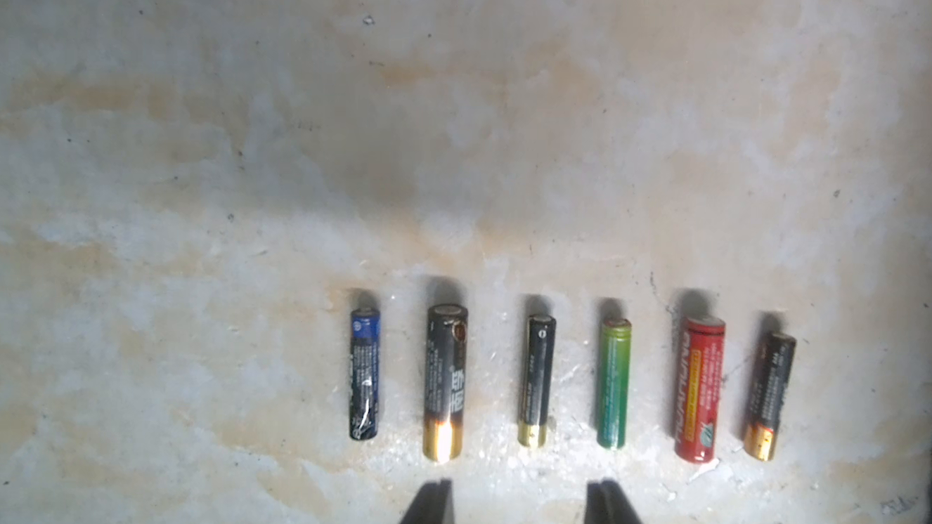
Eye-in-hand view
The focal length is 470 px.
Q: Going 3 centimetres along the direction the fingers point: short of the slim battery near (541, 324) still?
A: Yes.
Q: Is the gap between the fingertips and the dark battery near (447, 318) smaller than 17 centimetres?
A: Yes.
